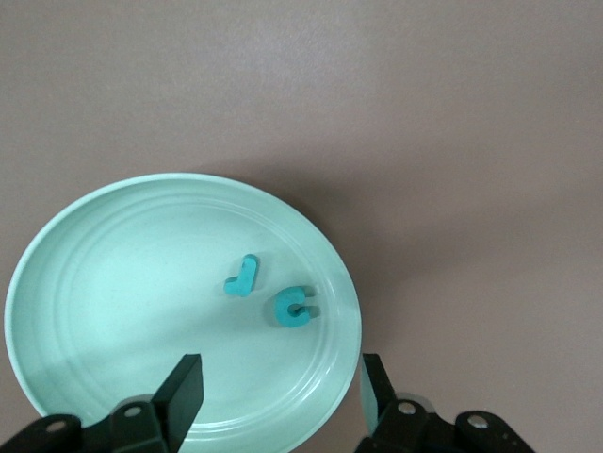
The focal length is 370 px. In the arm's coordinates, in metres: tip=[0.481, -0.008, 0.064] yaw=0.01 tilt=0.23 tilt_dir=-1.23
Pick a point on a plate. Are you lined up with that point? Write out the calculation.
Plate: at (116, 290)
Going straight down, the gripper lands at: (279, 303)
Offset right in the image ≈ -0.098 m
Offset up in the image ≈ 0.011 m
Image right, in the arm's axes = (cos(yaw), sin(yaw)) = (cos(0.01), sin(0.01)) = (1.000, 0.010)
Image up, in the arm's axes = (-sin(yaw), cos(yaw)) = (-0.010, 1.000)
Move = offset right × image right + offset up × image up = -0.098 × (1.000, 0.010) + 0.011 × (-0.010, 1.000) = (-0.098, 0.010) m
Goal = tip + move = (0.481, -0.008) + (-0.098, 0.010) = (0.383, 0.002) m
Length of the move = √((-0.098)² + 0.010²) = 0.099 m
Lined up (within 0.02 m)? 0.099 ≥ 0.02, so no
